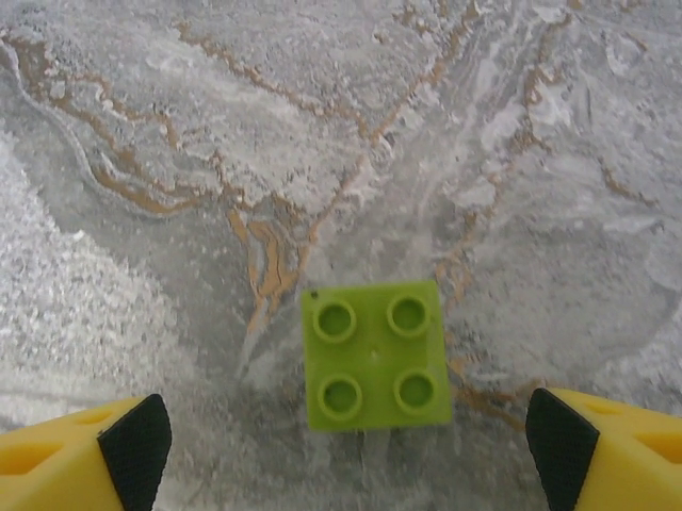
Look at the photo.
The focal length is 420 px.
Depth reading at pixel x=535, y=487, in cm? A rough figure will do.
Answer:
Roughly 10 centimetres from the viewpoint.
From the camera, how far is the single brick near x=375, y=355, in cm? A rough figure will do.
Answer:
It's roughly 9 centimetres from the lens.
What's the camera depth reading for pixel x=304, y=495, in cm? A rough figure will do.
Answer:
Roughly 11 centimetres.
